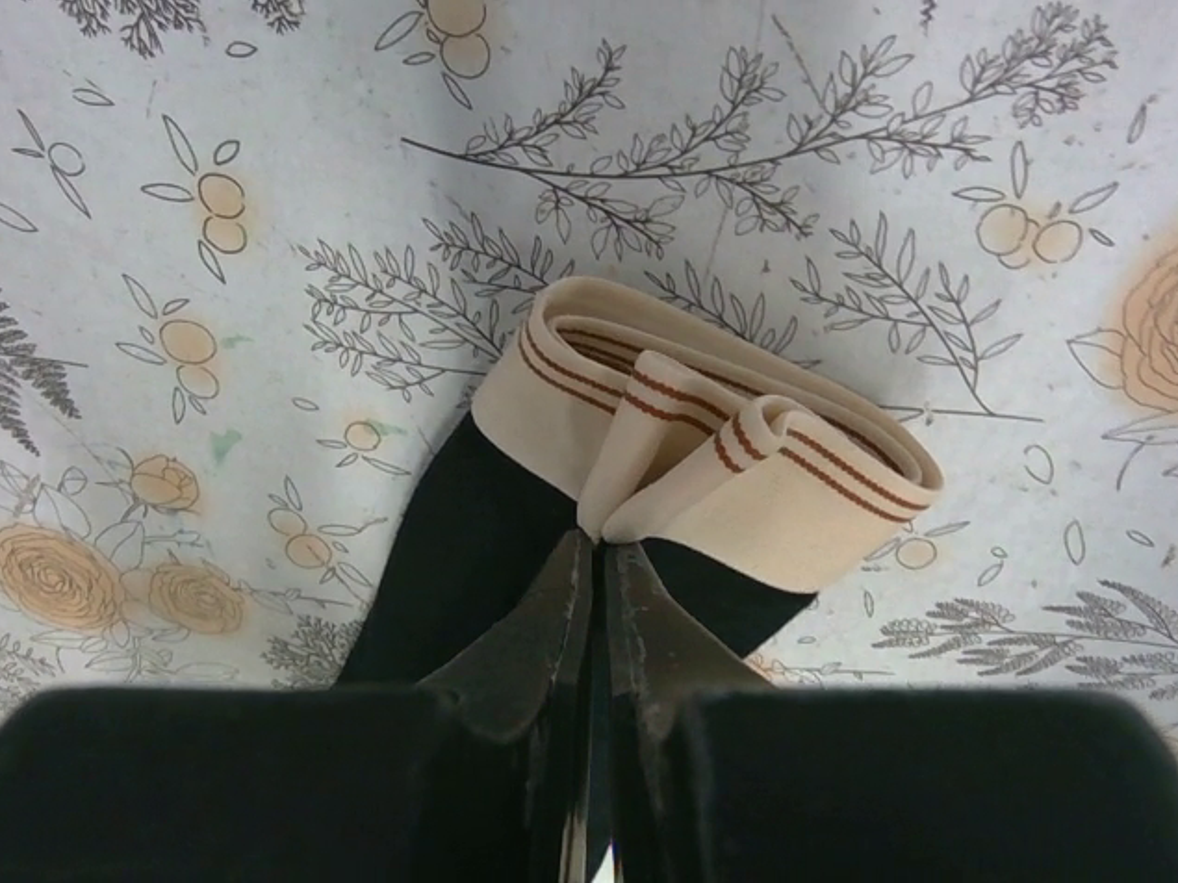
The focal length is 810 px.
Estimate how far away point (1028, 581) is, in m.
0.189
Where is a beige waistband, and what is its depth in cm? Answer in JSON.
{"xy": [715, 451], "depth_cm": 13.4}
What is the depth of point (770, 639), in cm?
20.7
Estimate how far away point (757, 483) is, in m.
0.145
